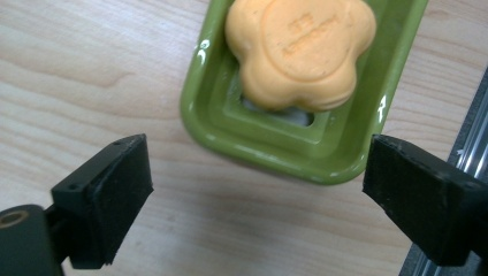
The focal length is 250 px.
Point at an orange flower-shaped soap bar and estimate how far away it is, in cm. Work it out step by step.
Pixel: (298, 40)
Opposite edges: (236, 55), (358, 55)
Size in the image = 358 - 236 = 122 px
Actual size ≈ 5.3 cm
Depth = focal length · actual size / size in the image = 250 · 5.3 / 122 = 10.9 cm
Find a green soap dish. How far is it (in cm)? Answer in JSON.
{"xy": [311, 146], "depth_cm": 14.2}
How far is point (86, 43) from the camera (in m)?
0.14
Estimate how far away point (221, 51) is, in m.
0.13
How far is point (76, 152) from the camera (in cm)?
14.7
